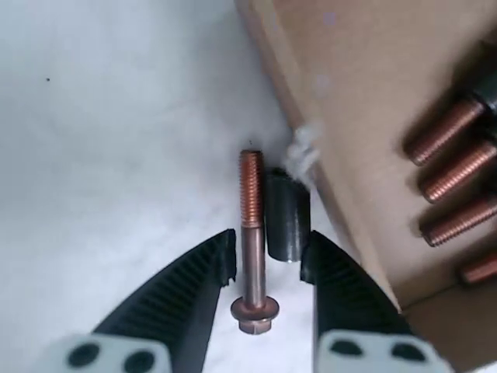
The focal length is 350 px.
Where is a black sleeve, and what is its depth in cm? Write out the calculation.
Position in the image: (287, 215)
Edge pixels: (286, 172), (286, 261)
Apparent span = 261 - 172 = 89 px
Real span: about 3.2 cm
Distance from the camera = focal length * real span / apparent span = 350 * 3.2 / 89 = 12.6 cm
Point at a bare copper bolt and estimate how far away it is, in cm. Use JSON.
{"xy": [250, 232], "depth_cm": 13.5}
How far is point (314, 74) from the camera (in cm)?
13.3
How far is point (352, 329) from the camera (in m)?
0.082
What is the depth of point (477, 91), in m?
0.128
